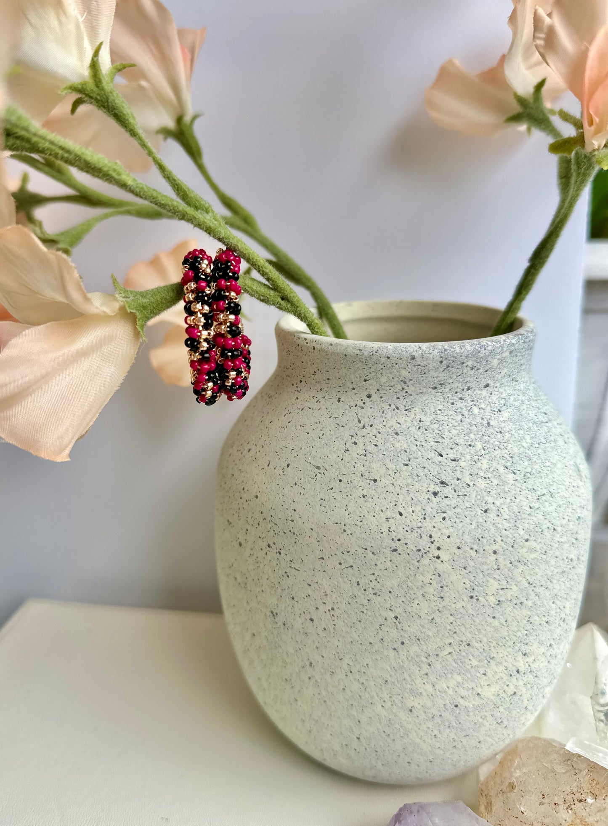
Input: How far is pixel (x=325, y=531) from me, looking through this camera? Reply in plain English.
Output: Roughly 26.3cm from the viewpoint.
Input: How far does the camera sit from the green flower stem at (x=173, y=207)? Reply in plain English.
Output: It's roughly 24.8cm from the lens.
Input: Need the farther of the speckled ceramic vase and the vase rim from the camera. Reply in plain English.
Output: My answer is the vase rim.
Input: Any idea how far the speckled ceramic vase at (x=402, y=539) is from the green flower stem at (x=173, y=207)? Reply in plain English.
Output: They're about 11.8cm apart.
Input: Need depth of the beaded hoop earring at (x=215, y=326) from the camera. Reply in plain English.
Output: 25.6cm or so.
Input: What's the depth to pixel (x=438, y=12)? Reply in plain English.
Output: That's 35.5cm.
